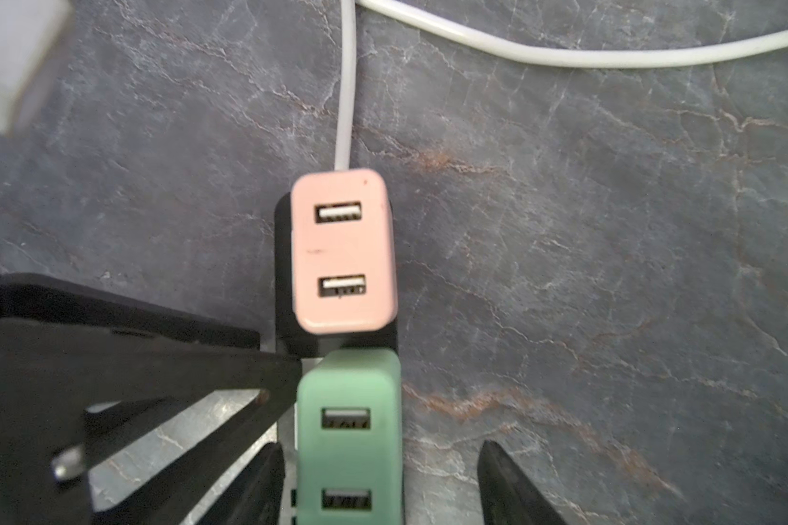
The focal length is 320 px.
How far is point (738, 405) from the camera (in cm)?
15.0
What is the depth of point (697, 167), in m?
0.159
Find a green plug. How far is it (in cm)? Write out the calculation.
Location: (351, 436)
Endpoints: (297, 447), (401, 447)
Apparent span = 401 − 297 = 104 px
True span ≈ 2.6 cm
Distance from the camera = focal length × true span ÷ apparent span = 320 × 2.6 ÷ 104 = 8.0 cm
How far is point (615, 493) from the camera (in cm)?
14.9
